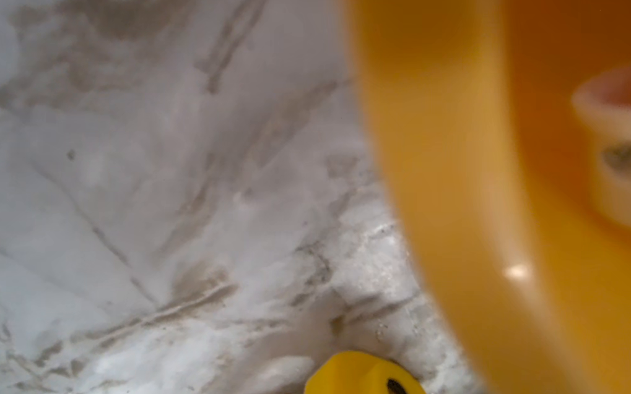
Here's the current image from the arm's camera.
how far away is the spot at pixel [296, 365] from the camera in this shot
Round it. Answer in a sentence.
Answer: The distance from the camera to the spot at pixel [296, 365] comes out to 12 cm.
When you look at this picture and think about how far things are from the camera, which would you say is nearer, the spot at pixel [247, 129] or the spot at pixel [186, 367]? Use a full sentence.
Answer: Of the spot at pixel [186, 367] and the spot at pixel [247, 129], the one nearer the lens is the spot at pixel [247, 129].
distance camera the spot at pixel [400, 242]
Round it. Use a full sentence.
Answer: From the lens, the spot at pixel [400, 242] is about 9 cm away.
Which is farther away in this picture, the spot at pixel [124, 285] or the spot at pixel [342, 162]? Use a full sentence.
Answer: Measured from the camera, the farther of the spot at pixel [124, 285] and the spot at pixel [342, 162] is the spot at pixel [124, 285].
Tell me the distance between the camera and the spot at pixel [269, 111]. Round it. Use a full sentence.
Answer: Looking through the camera, the spot at pixel [269, 111] is about 9 cm away.
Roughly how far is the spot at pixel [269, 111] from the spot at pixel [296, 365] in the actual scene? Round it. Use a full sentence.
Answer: A straight line from the spot at pixel [269, 111] to the spot at pixel [296, 365] would be 7 cm long.
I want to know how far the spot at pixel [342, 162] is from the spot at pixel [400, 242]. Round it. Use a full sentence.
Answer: The 3D distance between the spot at pixel [342, 162] and the spot at pixel [400, 242] comes to 2 cm.
